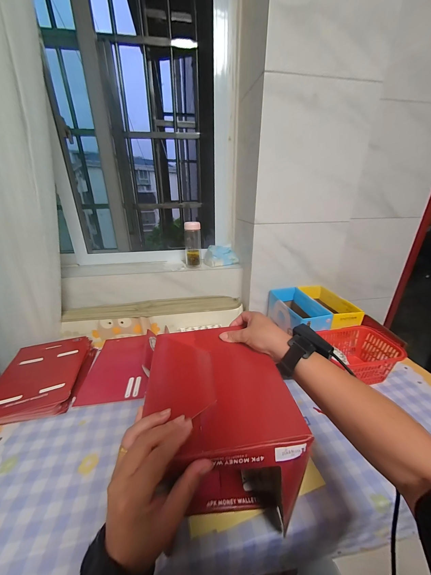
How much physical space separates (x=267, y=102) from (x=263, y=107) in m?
0.01

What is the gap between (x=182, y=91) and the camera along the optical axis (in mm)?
1010

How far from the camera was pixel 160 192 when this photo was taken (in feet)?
3.77

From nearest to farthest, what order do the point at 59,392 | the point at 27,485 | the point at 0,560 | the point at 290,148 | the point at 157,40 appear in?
the point at 0,560
the point at 27,485
the point at 59,392
the point at 290,148
the point at 157,40

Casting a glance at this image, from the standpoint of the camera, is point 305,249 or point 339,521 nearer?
point 339,521

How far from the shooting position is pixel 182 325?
81.8 centimetres

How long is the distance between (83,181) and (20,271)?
615 mm

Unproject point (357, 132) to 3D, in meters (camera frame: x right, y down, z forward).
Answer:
(0.439, -0.476, 0.645)

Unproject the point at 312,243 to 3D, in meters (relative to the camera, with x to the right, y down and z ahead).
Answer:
(0.372, -0.169, 0.808)

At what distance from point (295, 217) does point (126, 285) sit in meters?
0.69

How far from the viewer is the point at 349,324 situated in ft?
2.22

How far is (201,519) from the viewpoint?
350 mm

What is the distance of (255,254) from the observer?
770 millimetres

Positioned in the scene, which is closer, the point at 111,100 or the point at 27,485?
the point at 27,485

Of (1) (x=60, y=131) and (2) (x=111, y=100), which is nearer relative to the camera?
(1) (x=60, y=131)

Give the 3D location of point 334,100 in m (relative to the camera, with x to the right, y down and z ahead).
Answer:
(0.337, -0.530, 0.595)

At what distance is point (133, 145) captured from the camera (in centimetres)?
101.4

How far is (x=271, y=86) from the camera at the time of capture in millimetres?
575

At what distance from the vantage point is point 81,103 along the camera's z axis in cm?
94.2

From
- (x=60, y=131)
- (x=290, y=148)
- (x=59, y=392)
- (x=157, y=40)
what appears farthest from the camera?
(x=157, y=40)

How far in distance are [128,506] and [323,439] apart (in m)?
0.45

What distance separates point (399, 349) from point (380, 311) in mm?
653

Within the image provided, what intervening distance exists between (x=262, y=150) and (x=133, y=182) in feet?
2.39
